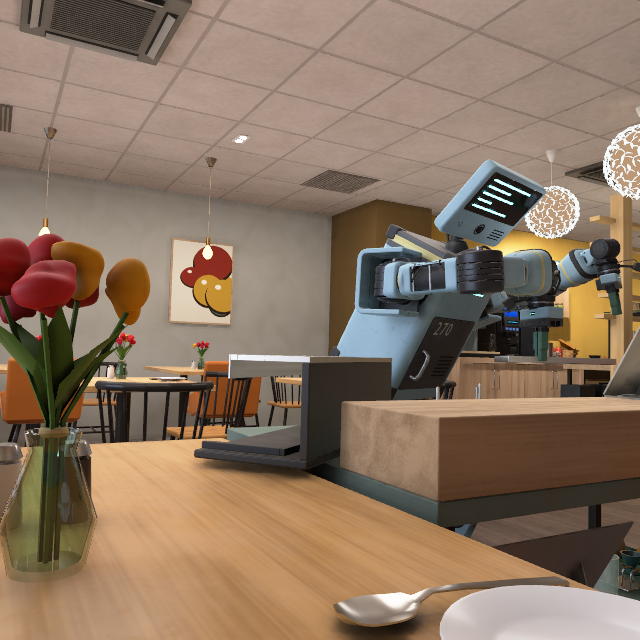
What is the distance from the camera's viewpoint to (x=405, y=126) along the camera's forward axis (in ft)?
14.32

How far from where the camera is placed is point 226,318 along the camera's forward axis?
6.53m

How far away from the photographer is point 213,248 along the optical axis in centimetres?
649.0

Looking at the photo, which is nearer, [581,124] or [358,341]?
[358,341]

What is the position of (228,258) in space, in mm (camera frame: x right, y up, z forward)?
(-1013, 681, 6570)

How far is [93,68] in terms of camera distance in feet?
11.77

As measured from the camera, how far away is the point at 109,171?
5.67 metres

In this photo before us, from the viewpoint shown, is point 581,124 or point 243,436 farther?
point 581,124

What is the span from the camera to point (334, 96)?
12.757ft

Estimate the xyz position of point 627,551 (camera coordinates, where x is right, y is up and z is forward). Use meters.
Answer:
(0.756, -0.569, 1.460)

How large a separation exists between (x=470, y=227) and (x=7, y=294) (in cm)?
142.6

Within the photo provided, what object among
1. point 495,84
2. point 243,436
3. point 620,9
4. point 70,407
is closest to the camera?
point 70,407

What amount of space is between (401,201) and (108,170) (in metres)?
3.02

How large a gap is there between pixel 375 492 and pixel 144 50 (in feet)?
10.64

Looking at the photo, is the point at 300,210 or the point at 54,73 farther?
the point at 300,210

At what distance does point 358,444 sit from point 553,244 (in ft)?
26.49

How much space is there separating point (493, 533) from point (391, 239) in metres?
2.07

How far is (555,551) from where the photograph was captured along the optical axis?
86.3cm

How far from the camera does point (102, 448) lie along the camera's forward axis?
0.97 meters

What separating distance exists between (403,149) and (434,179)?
897 mm

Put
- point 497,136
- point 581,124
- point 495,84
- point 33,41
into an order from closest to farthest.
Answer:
point 33,41 → point 495,84 → point 581,124 → point 497,136

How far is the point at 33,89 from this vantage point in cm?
390.4

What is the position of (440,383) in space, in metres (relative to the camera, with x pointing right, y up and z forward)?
(0.381, -0.201, 1.877)
